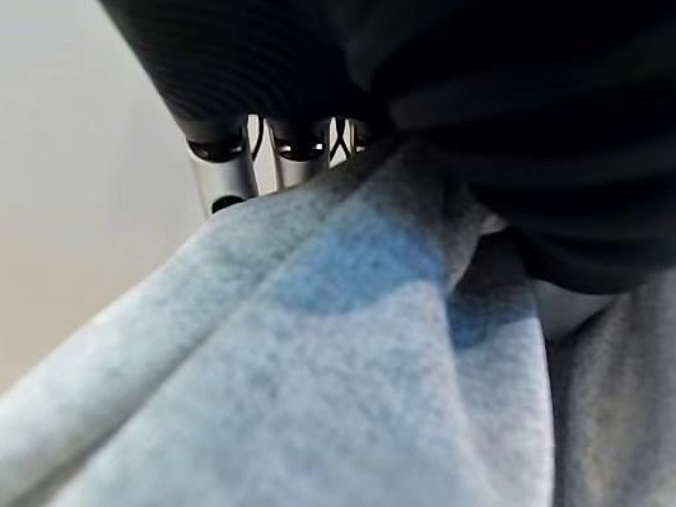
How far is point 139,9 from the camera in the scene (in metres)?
0.069

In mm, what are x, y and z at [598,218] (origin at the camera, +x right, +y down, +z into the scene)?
(44, -6, 68)

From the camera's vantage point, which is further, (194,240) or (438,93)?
(194,240)

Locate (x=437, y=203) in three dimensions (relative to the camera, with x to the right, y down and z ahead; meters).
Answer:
(0.023, -0.011, 0.092)

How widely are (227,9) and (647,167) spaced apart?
6.9cm

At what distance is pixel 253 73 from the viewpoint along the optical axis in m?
0.081

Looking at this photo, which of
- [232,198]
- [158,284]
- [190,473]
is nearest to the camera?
[190,473]

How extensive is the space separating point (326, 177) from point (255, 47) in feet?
0.100

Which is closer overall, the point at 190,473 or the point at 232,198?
the point at 190,473

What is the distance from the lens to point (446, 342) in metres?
0.080

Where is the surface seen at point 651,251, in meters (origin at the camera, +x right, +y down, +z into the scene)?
(0.059, 0.000, 0.076)

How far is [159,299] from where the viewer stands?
0.078 metres

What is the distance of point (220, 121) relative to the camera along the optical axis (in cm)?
10.0

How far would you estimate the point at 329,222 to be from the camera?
8.5 cm

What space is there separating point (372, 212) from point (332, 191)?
0.013 meters

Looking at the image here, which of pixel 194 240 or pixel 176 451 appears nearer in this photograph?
pixel 176 451

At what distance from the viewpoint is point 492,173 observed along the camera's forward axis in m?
0.071

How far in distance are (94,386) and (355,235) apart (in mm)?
55

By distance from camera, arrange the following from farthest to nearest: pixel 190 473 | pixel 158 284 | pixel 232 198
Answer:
pixel 232 198 → pixel 158 284 → pixel 190 473

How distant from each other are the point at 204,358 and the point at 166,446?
15mm

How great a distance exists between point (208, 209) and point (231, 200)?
1.0 centimetres

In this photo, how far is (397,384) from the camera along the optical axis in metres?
0.070

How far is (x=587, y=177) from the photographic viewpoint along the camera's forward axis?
2.50 inches
